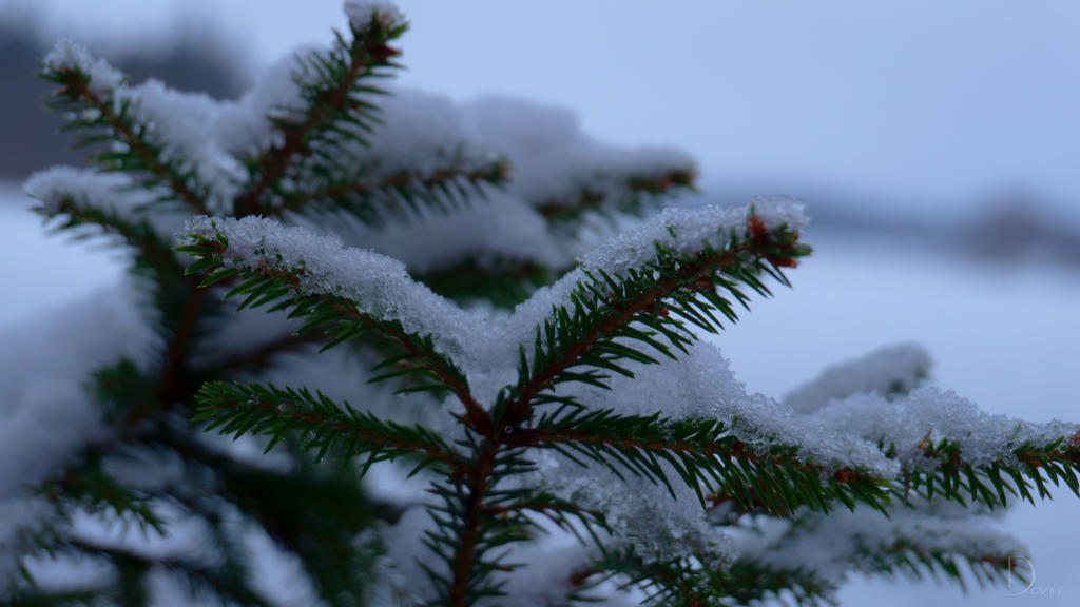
Please tell me the depth of the clump of snow at 865,377 as seen from the camera. Tell me briefly.
Maybe 33.2 centimetres.
